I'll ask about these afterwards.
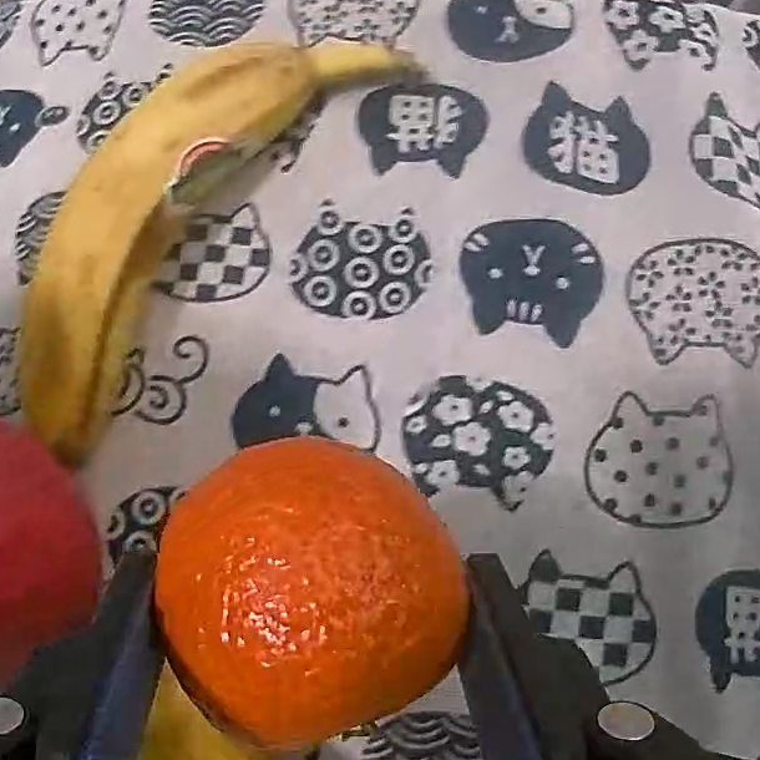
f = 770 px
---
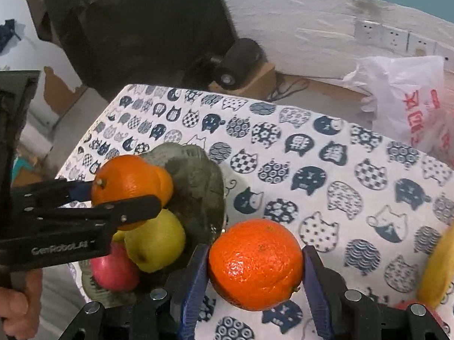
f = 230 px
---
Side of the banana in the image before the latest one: left.
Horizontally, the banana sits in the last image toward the right.
